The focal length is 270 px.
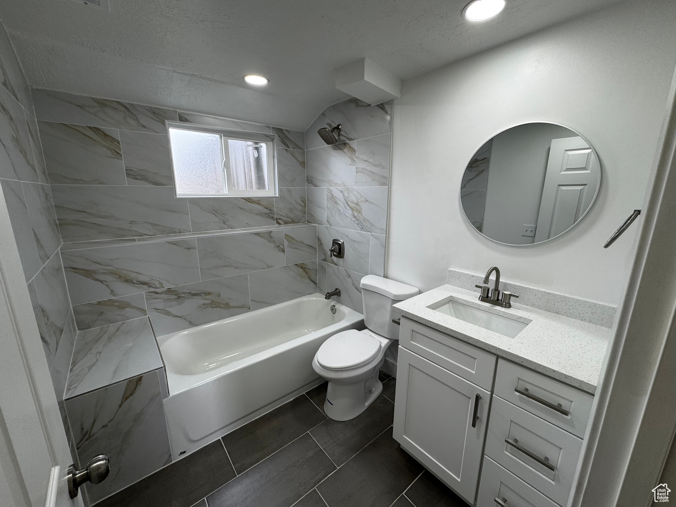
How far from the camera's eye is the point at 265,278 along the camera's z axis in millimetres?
2568

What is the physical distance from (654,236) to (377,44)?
59.7 inches

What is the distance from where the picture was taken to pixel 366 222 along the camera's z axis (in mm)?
2250

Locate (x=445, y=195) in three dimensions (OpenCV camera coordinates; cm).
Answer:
(70, -37, 174)

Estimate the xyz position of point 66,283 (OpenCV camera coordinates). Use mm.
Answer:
(-1723, 189, 1700)

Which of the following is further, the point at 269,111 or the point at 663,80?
the point at 269,111

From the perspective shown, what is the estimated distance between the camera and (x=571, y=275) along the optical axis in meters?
1.32

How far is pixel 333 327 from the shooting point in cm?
221

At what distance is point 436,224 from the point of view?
1814 millimetres

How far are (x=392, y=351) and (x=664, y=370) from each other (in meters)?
1.98

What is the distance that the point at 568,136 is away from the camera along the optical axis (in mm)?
1257

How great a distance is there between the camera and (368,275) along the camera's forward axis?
229 centimetres

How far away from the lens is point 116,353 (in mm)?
1603

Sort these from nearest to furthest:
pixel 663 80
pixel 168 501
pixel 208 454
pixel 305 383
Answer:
1. pixel 663 80
2. pixel 168 501
3. pixel 208 454
4. pixel 305 383

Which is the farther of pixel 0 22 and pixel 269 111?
pixel 269 111

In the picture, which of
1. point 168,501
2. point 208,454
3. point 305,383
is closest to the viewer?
point 168,501

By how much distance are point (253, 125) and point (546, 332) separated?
2557 mm

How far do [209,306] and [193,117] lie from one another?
5.06 feet

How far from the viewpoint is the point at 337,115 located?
2303 millimetres

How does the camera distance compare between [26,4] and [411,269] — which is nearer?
[26,4]

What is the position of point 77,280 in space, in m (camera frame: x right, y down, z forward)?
(-1.70, 0.17, 1.75)

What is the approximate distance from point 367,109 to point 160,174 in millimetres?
1658

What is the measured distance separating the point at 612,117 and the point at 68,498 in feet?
6.85
